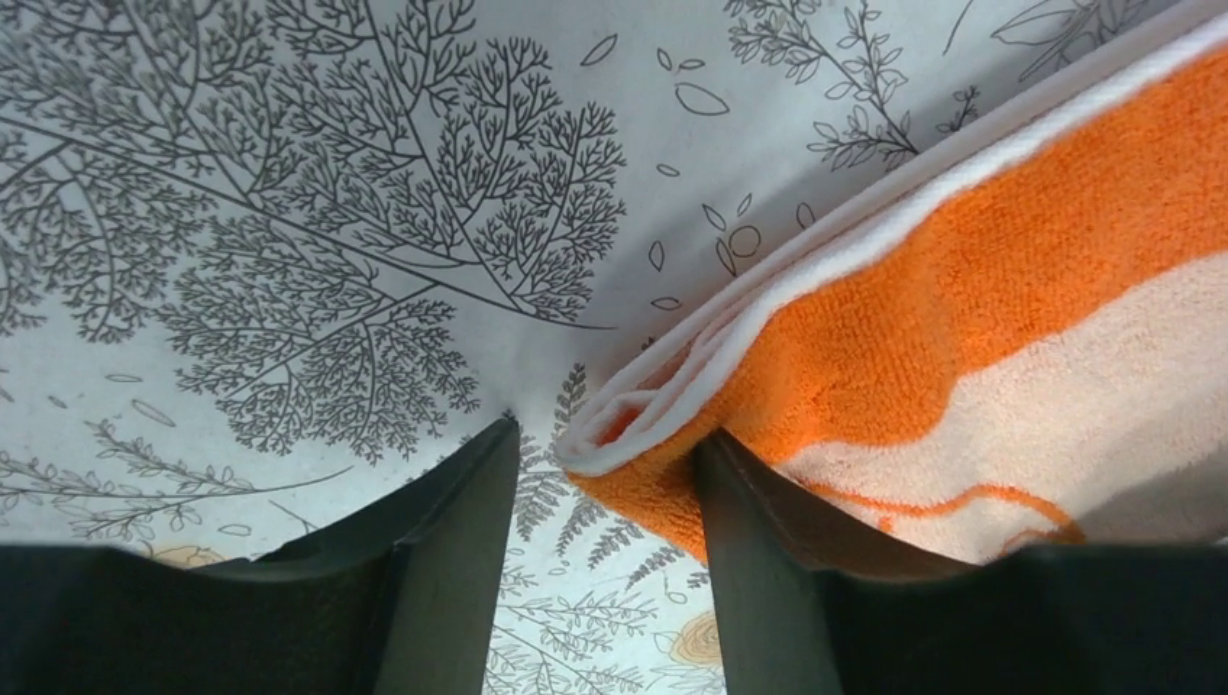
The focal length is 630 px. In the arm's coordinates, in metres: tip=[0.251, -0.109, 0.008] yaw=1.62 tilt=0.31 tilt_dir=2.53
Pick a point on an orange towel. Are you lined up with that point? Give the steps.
Orange towel: pixel (960, 361)
Going straight down, the gripper lands at: (605, 435)
Error right in the picture ≈ 0.082 m
Error up in the picture ≈ 0.019 m
Picture right, in the arm's axes = (cos(yaw), sin(yaw)) = (cos(1.62), sin(1.62)) = (-0.049, 0.999)
Picture up, in the arm's axes = (-sin(yaw), cos(yaw)) = (-0.999, -0.049)
Move = error right × picture right + error up × picture up = 0.082 × (-0.049, 0.999) + 0.019 × (-0.999, -0.049) = (-0.023, 0.081) m
New position = tip + move = (0.251, -0.109) + (-0.023, 0.081) = (0.228, -0.028) m
Length of the move = √((-0.023)² + 0.081²) = 0.084 m
Lined up (within 0.02 m)? 0.084 ≥ 0.02, so no
